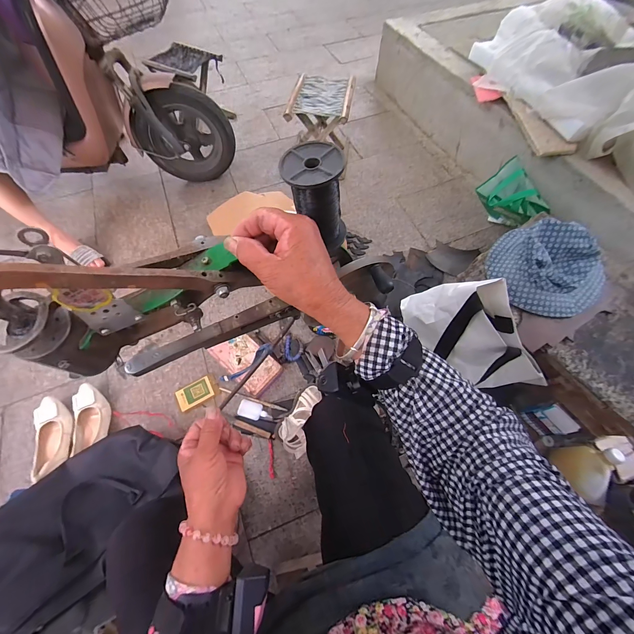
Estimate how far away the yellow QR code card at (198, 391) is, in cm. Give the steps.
Endpoints: (177, 404), (215, 384)
Real size ≈ 12.9 cm
Size in the image = √((215 - 177)² + (404 - 384)²) = 43 px
Focal length ≈ 290 px
Depth = focal length · real size / size in the image = 290 · 12.9 / 43 = 87.0 cm
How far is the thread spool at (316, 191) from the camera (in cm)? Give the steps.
Endpoints: (295, 146), (340, 247)
Real size ≈ 10.9 cm
Size in the image = √((340 - 295)² + (247 - 146)²) = 111 px
Depth = focal length · real size / size in the image = 290 · 10.9 / 111 = 28.5 cm
